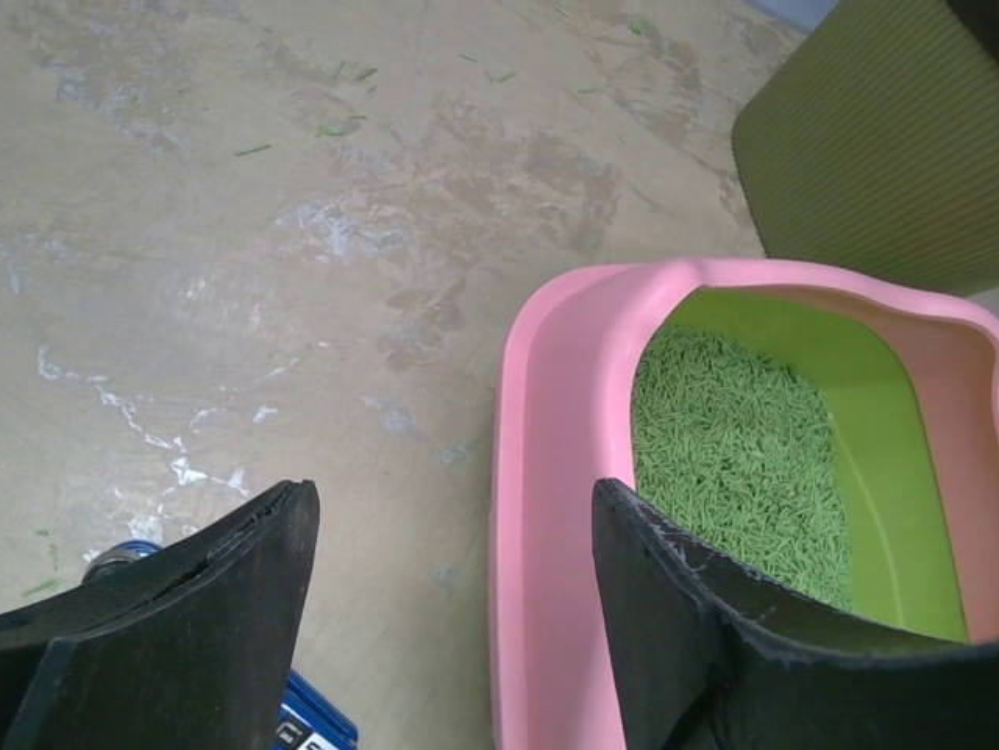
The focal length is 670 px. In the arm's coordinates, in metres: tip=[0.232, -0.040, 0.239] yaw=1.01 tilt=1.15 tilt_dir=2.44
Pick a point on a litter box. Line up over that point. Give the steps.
Litter box: pixel (903, 350)
Going straight down, the gripper lands at: (341, 550)
Offset right in the image ≈ 0.303 m
Offset up in the image ≈ 0.112 m
Image right, in the arm's axes = (cos(yaw), sin(yaw)) = (cos(1.01), sin(1.01)) = (0.532, 0.847)
Image up, in the arm's axes = (-sin(yaw), cos(yaw)) = (-0.847, 0.532)
Move = offset right × image right + offset up × image up = 0.303 × (0.532, 0.847) + 0.112 × (-0.847, 0.532) = (0.066, 0.316) m
New position = tip + move = (0.232, -0.040) + (0.066, 0.316) = (0.298, 0.276) m
Length of the move = √(0.066² + 0.316²) = 0.323 m
Lined up to begin with (within 0.02 m)? 0.323 ≥ 0.02, so no
